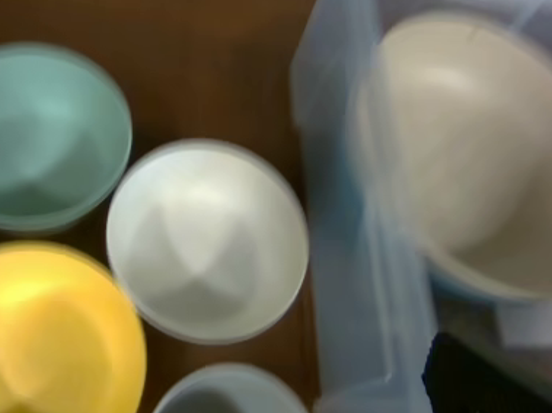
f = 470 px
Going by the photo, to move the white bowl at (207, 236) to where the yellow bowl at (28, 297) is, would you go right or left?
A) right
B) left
B
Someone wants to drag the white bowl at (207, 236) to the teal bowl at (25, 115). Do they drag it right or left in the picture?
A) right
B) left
B
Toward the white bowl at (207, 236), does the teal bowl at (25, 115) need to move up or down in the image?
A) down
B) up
A
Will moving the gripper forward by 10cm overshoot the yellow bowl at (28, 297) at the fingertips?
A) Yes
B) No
B
